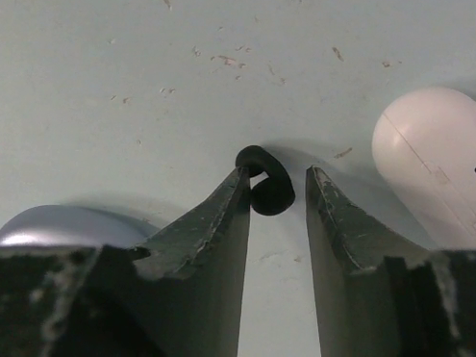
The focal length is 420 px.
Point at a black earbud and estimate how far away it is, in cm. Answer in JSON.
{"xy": [273, 192], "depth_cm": 15.6}
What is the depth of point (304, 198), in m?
0.163
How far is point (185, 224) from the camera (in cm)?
9.1
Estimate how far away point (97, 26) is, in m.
0.147
